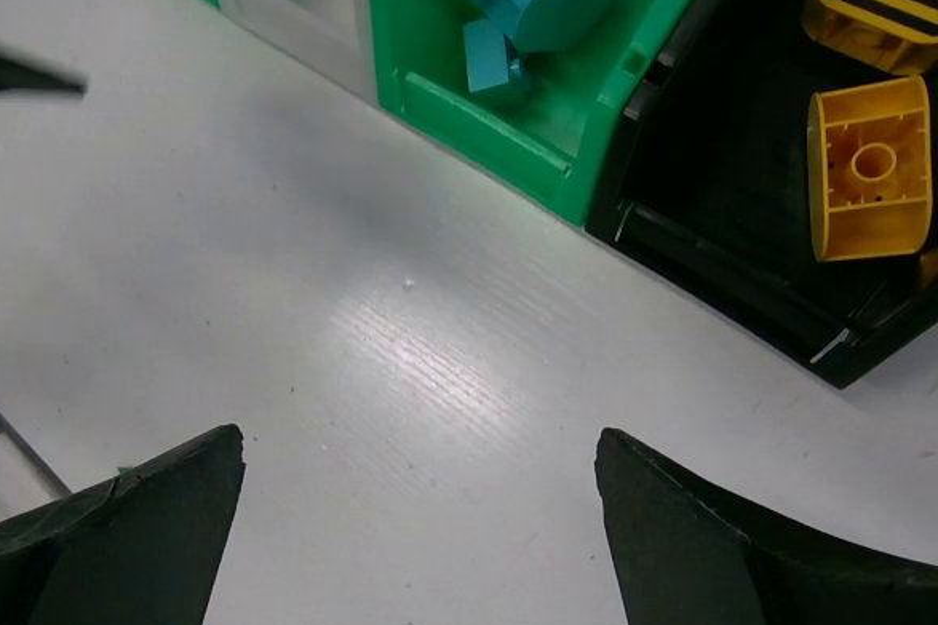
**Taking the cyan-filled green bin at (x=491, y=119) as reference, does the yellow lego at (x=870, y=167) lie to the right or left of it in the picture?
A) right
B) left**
A

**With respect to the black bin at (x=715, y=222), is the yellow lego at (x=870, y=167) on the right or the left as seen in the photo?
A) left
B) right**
B

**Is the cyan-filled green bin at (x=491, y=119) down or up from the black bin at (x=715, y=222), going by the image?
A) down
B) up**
B

